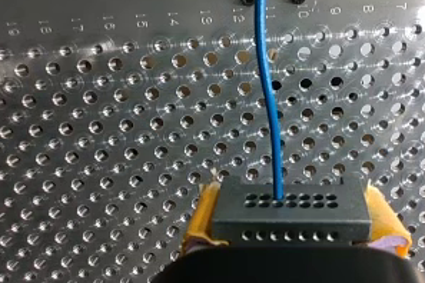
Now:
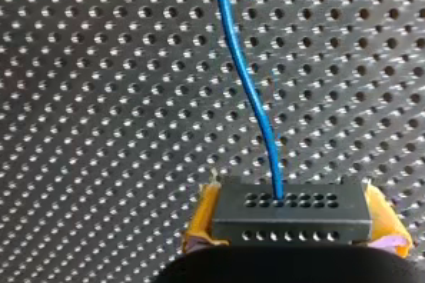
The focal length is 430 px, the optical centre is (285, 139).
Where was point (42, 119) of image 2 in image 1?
out of view
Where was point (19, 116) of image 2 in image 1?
out of view
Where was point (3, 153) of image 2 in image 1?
out of view
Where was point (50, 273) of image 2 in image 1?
out of view
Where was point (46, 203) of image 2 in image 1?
out of view
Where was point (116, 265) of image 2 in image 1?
out of view
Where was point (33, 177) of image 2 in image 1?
out of view
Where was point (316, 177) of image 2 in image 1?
out of view
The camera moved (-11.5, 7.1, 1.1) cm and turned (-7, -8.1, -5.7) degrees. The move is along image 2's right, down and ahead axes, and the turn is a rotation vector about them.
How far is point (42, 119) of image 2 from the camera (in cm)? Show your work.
Match in image 1: out of view, so can't triangulate
Estimated depth ≈ 37.8 cm
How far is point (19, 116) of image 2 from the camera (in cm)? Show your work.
Match in image 1: out of view, so can't triangulate
Estimated depth ≈ 38.0 cm
